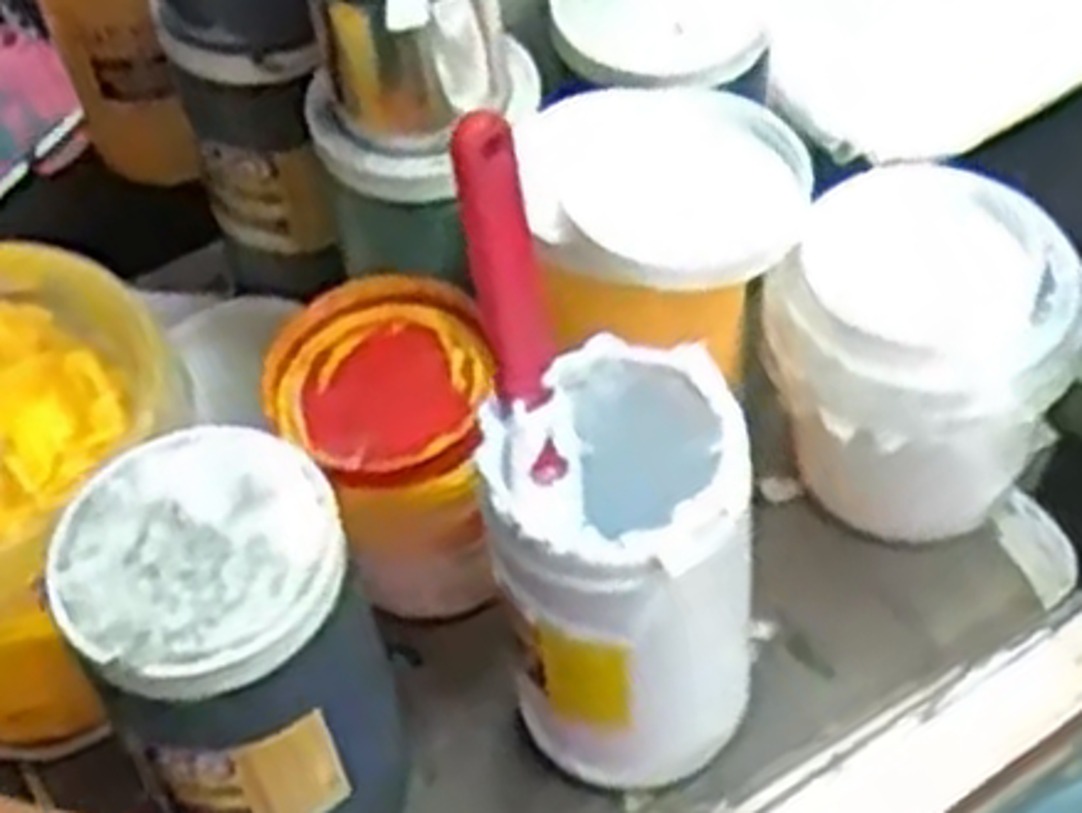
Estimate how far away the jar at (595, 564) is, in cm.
66.3
